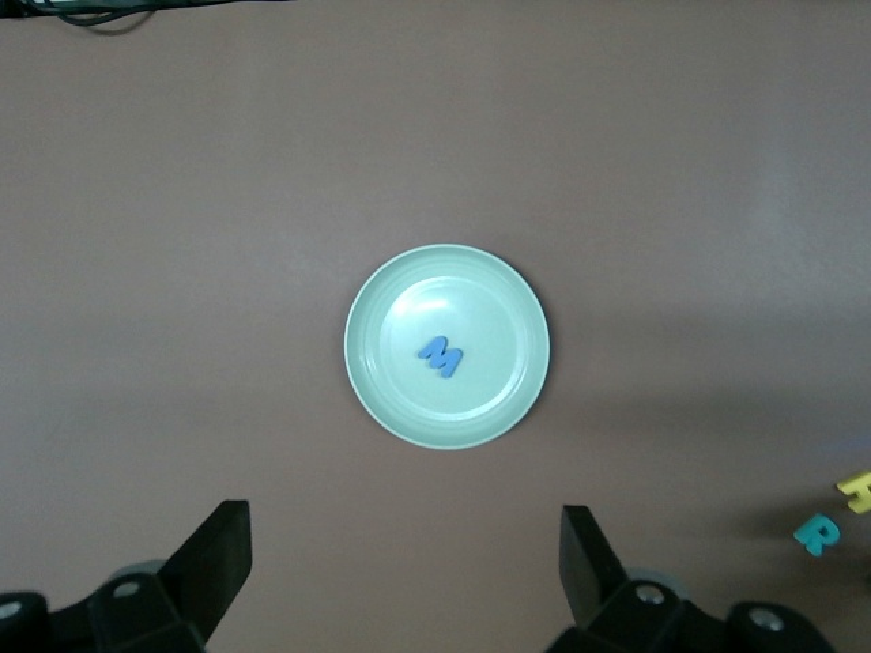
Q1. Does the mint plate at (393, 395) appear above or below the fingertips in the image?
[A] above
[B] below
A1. A

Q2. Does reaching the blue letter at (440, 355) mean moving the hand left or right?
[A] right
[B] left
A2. A

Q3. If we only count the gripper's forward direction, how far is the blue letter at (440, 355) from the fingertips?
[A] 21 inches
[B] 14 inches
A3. B

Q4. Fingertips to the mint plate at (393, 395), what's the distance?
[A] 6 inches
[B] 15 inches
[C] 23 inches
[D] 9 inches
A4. B

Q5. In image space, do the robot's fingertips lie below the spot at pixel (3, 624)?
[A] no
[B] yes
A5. A

